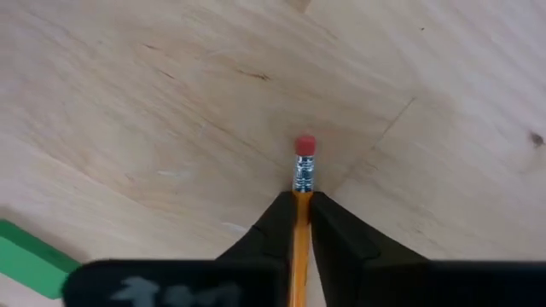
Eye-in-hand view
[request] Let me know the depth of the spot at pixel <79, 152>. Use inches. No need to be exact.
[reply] 4 inches.
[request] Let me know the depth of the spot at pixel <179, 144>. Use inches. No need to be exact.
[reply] 4 inches.
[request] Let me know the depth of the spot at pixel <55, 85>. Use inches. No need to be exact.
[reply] 4 inches.
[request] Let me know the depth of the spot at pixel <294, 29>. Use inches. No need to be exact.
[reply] 3 inches.
